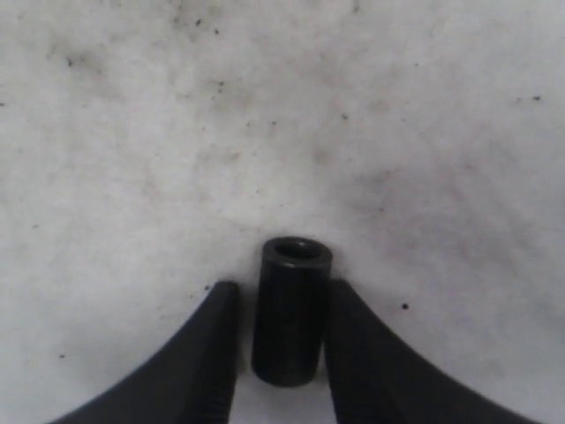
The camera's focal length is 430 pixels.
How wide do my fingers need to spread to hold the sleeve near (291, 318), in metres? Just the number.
0.018
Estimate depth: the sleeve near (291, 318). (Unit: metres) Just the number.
0.103
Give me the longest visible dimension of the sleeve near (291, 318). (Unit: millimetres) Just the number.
38
